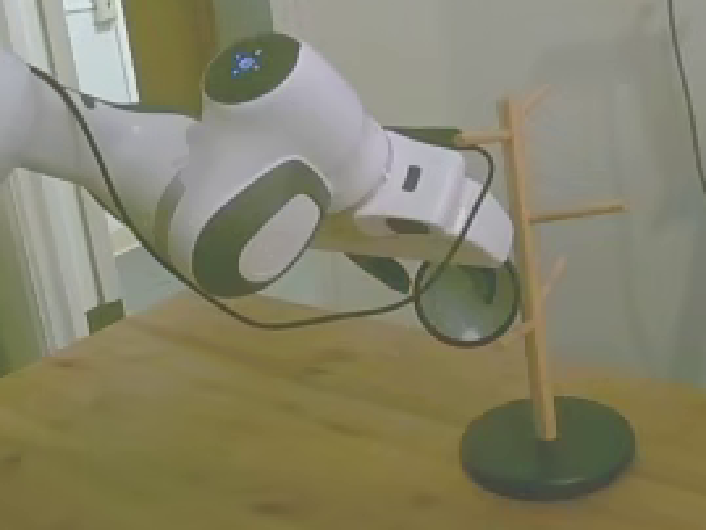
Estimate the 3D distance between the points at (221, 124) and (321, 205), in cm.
8.9
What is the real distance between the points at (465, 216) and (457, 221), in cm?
0.8
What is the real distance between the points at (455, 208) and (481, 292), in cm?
15.8
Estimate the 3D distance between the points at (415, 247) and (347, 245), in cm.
7.0
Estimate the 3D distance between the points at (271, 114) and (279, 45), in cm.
5.0
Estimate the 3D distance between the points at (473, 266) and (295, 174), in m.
0.225
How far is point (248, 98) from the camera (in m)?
0.663
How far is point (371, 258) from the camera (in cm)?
90.0
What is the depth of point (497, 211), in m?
0.788
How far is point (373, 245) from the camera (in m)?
0.849
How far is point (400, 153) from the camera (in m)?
0.771
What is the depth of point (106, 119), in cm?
71.7
